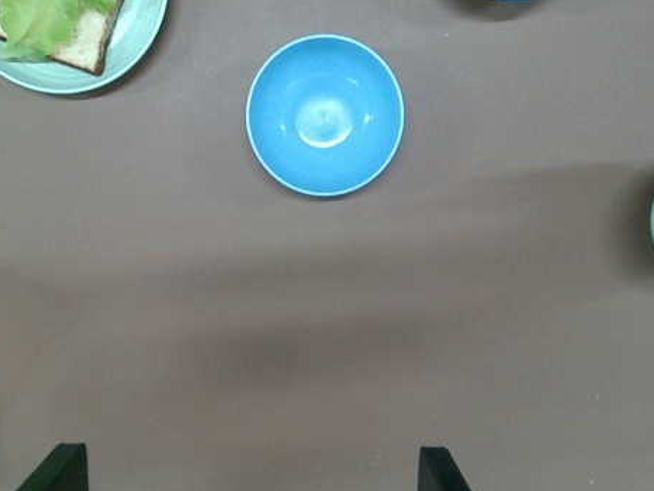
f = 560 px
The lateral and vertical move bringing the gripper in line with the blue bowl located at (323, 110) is 3.9 cm right and 15.4 cm up.
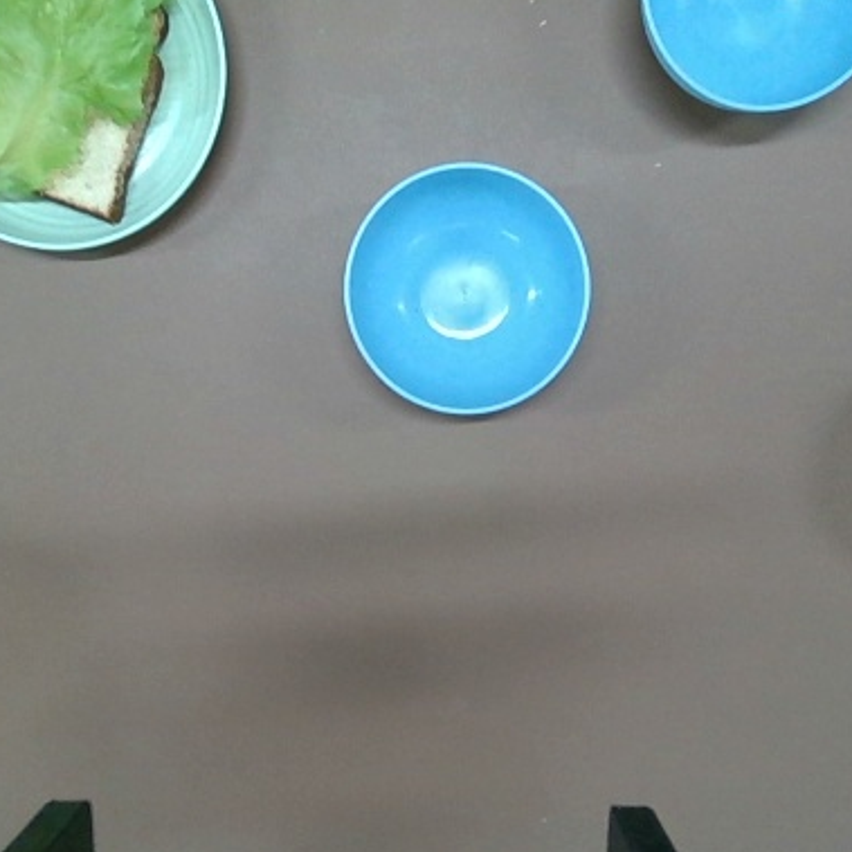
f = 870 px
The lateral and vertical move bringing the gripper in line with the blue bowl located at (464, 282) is 4.2 cm right and 15.6 cm up.
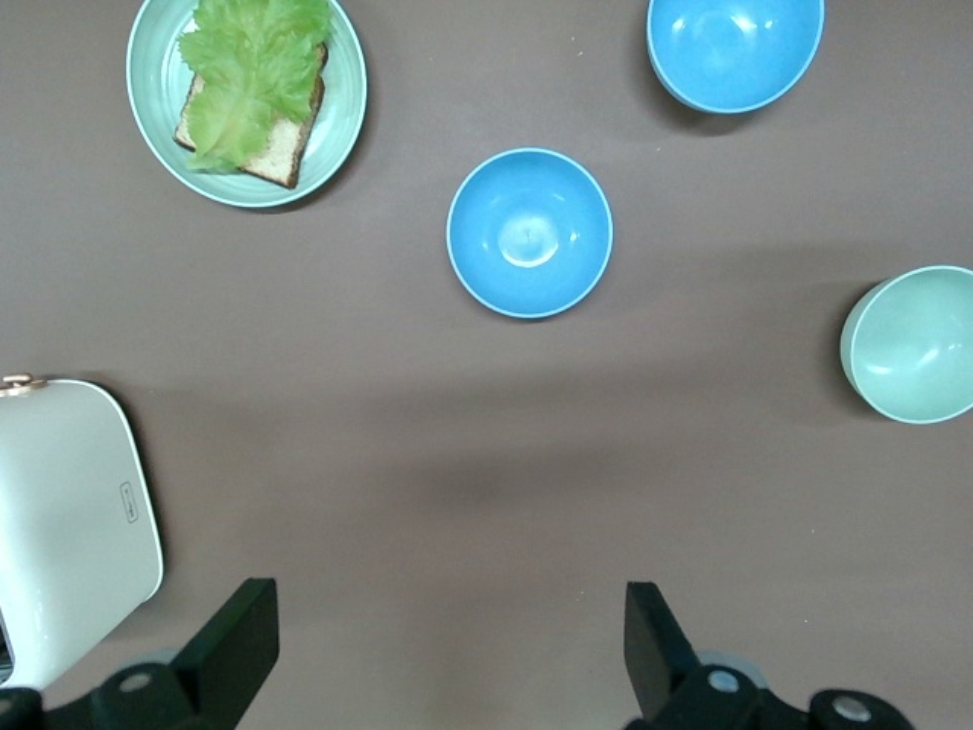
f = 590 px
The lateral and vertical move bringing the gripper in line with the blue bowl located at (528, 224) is 4.2 cm right and 15.8 cm up.
